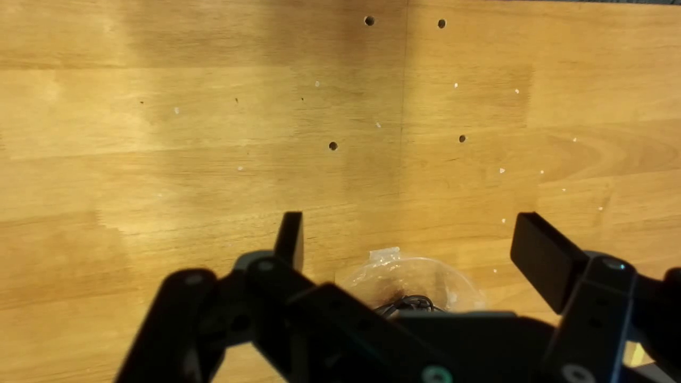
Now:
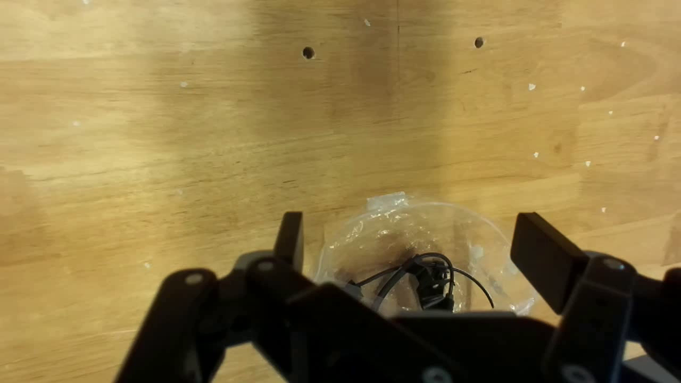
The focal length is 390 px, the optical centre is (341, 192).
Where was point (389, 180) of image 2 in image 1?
[388, 238]
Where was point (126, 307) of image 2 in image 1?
hidden
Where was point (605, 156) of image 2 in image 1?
[558, 222]
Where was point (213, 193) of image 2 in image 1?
[254, 246]
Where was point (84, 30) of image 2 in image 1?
[173, 130]
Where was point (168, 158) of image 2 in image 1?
[223, 220]
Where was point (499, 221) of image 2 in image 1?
[473, 270]
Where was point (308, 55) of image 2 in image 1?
[333, 148]
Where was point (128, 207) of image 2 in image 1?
[190, 255]
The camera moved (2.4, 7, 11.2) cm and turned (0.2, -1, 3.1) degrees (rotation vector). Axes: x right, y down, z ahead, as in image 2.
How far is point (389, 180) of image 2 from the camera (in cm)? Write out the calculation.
Same point in image 1: (388, 238)
Lens distortion: small
Corrected for the turn = (388, 238) rotated by (-0.2, 1, -3.1) degrees = (397, 237)
Disparity in y = 237 - 180 = 57 px
Pixels from centre = 237 - 192 = 45 px
Depth = (focal length * move down - pixels from centre * move ahead) / disparity = (390 * 7 - 45 * 11.2) / 57 = (2730 - 504) / 57 = 2226 / 57 = 39.1 cm
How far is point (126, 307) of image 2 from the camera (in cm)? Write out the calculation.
Same point in image 1: hidden, so can't triangulate
Estimated depth: about 36.1 cm
